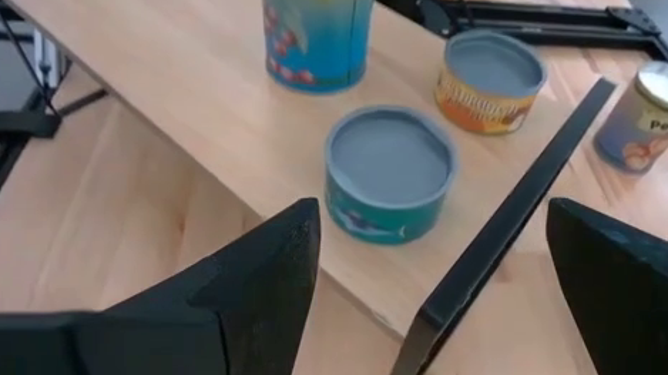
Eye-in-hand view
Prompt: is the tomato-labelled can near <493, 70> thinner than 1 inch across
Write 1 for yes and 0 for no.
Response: 0

